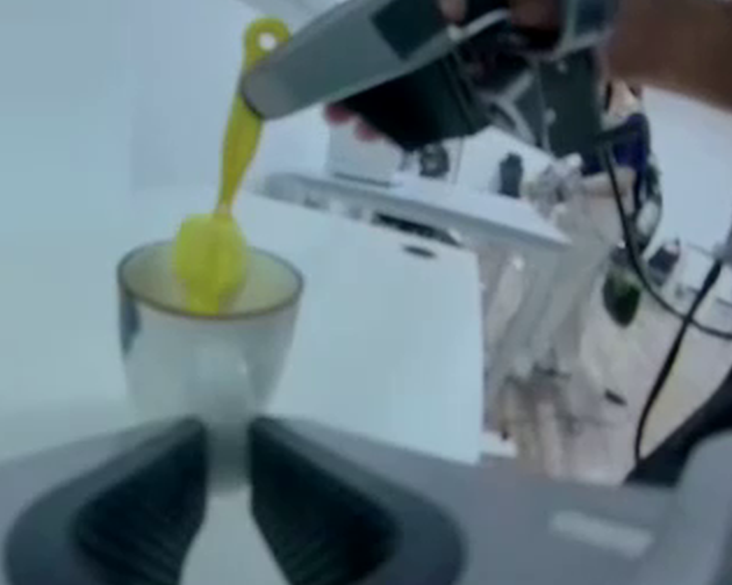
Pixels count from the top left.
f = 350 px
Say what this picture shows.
A grey gripper device holds a yellow utensil with its wide end in a white cup, while the dark jaws of another gripper are at the cup's handle.
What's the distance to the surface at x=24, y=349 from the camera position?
roughly 15.4cm
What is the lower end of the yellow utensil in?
A white cup
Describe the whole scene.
On a white surface, a white cup with a dark rim has a yellow utensil dipping into it from a grey device above. Dark gripper jaws fill the bottom edge of the view. Behind, there is another white table, some blurry clutter and black cables on the right.
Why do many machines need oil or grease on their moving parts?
It reduces friction and wear where the parts rub together.
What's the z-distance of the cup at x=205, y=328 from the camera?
roughly 10.3cm
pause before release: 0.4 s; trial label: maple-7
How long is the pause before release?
0.4 s
